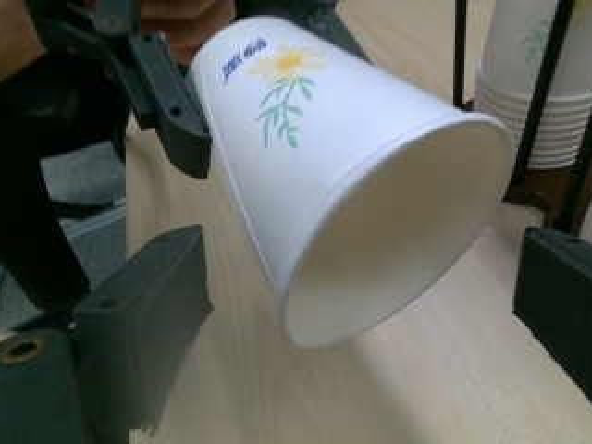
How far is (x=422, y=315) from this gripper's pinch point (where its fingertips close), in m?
0.10

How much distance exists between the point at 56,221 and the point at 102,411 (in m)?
0.44

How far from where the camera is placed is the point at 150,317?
2.71 inches

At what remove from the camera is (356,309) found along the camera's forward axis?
96mm

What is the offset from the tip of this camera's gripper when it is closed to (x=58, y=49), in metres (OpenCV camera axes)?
(-0.084, -0.055, 0.006)

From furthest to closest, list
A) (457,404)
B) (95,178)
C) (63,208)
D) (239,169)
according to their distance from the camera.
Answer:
(95,178) > (63,208) > (457,404) > (239,169)

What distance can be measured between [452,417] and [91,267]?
1.22 m

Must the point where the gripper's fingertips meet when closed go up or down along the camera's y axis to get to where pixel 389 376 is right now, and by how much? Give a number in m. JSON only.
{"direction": "down", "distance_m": 0.063}

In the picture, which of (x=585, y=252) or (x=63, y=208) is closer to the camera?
(x=585, y=252)

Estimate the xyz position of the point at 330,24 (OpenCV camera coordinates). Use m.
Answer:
(0.012, -0.066, 0.133)

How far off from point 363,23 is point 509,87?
0.876 feet

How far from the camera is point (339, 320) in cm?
9.4

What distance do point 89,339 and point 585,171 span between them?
0.624 feet

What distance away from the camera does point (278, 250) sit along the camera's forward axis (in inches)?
2.71

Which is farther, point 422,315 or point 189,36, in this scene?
point 422,315

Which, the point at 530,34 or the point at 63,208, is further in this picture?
the point at 63,208

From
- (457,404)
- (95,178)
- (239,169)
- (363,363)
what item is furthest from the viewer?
(95,178)

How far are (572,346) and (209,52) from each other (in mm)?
110

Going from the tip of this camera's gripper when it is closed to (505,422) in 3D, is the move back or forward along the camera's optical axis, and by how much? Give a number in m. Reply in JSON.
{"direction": "forward", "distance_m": 0.042}

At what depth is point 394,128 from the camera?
2.45 inches

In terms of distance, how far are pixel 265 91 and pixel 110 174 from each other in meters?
1.53

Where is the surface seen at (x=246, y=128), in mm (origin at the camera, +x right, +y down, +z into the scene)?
(-10, -19, 83)

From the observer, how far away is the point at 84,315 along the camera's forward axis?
6.5cm

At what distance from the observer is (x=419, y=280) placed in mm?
100

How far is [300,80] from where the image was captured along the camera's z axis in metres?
0.08

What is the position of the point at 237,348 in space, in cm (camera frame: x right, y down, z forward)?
(-2.9, 6.3, 20.4)

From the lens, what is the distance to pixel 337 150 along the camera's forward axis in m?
0.07
